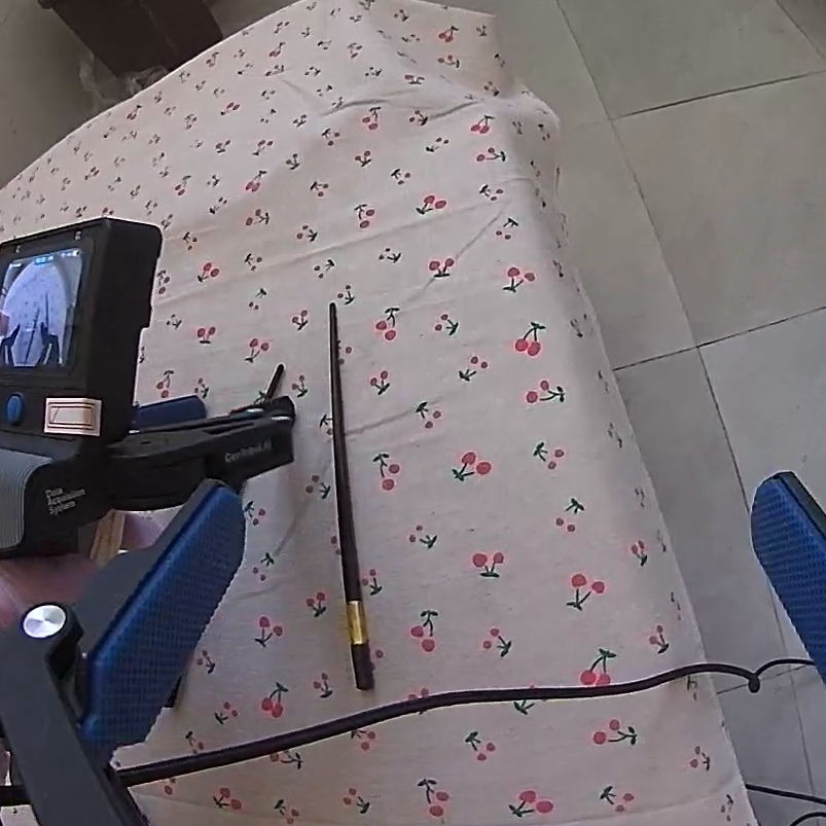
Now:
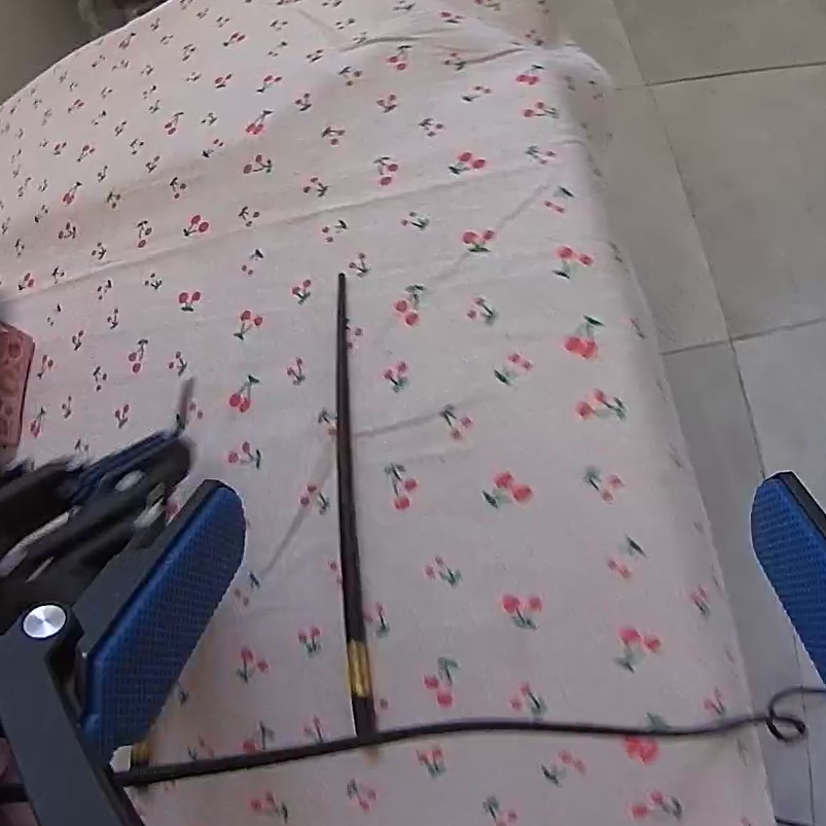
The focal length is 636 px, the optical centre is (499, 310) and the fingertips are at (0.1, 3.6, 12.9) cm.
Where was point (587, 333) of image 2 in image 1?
[532, 335]
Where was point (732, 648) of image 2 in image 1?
[680, 598]
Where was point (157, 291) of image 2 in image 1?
[178, 329]
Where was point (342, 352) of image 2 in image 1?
[335, 367]
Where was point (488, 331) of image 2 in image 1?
[451, 340]
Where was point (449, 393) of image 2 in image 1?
[422, 392]
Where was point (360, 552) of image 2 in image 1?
[355, 528]
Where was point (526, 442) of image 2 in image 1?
[485, 427]
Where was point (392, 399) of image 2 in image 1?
[376, 401]
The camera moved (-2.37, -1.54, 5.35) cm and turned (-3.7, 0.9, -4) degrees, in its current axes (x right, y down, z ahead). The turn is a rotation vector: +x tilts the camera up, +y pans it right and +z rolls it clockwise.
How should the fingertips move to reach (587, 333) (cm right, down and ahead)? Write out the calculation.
Same point in image 1: (532, 335)
Lens distortion: small
Corrected for the turn = (532, 335) rotated by (3.7, -0.9, 4) degrees = (522, 296)
Shift in x = 522 - 587 = -65 px
Pixels from centre = 522 - 499 = 23 px
Depth = (focal length * move right - pixels from centre * move ahead) / shift = (636 * (-2.37) - 23 * 5.35) / (-65) = (-1507.32 - 123.05) / (-65) = -1630.37 / (-65) = 25.1 cm
Right of the camera = (x - centre x) * depth / focal length = (587 - 499) * 25.1 / 636 = 3.5 cm
Down from the camera = (y - centre y) * depth / focal length = (333 - 310) * 25.1 / 636 = 0.9 cm
From the fingertips = (right, down, depth) - fingertips = (3.5, 0.9, 25.1) - (0.1, 3.6, 12.9) = (3.4, -2.7, 12.2) cm
Between the fingers? no
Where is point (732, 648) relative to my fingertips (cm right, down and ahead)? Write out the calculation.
Same point in image 1: (680, 598)
Lens distortion: too large to triangulate
Depth: about 19.4 cm
Right of the camera: about 8.4 cm
Down from the camera: about 12.2 cm
From the fingertips = (right, down, depth) - fingertips = (8.4, 12.2, 19.4) - (0.1, 3.6, 12.9) = (8.3, 8.6, 6.5) cm
Between the fingers? no
